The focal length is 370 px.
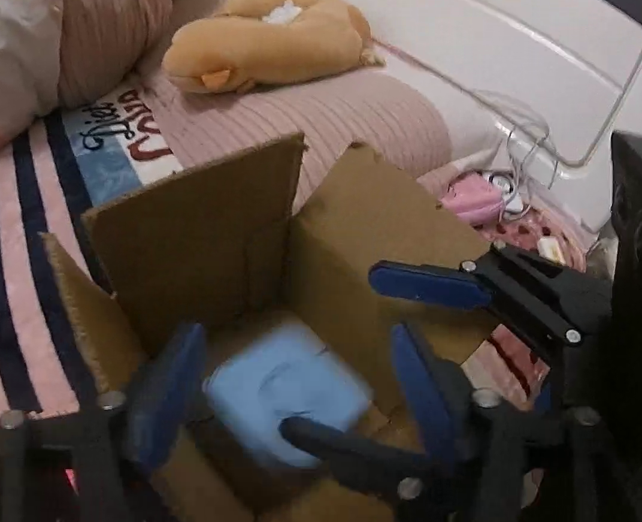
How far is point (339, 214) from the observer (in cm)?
24.2

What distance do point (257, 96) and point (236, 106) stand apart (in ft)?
0.107

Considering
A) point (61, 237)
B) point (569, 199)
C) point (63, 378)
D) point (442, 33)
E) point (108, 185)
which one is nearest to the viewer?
point (63, 378)

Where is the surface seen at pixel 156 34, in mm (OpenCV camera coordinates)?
(-265, -364, 469)

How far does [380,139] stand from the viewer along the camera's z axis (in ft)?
1.243

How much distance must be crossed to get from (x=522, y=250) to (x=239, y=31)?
40.7 centimetres

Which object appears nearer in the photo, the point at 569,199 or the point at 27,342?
the point at 27,342

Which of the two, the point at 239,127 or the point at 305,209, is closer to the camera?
the point at 305,209

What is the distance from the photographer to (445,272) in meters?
0.170

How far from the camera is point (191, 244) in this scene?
0.676ft

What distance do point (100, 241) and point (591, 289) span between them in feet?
0.783

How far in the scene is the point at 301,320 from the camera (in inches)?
12.51

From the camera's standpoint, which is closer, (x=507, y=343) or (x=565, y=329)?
(x=565, y=329)

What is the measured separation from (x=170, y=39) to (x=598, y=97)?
0.698 m

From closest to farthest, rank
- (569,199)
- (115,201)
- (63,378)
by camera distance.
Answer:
(115,201) < (63,378) < (569,199)

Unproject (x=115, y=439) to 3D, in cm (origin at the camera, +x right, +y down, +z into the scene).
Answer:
(-4.4, 4.0, 6.4)

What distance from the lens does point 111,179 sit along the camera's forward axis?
1.309 ft

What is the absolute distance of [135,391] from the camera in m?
0.081

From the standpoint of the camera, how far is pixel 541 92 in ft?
1.492

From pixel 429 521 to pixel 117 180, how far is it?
0.460 m

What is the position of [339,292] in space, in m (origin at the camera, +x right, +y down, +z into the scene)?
(0.013, 0.022, 0.258)

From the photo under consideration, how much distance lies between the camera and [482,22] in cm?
46.7

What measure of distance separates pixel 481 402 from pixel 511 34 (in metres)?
0.595
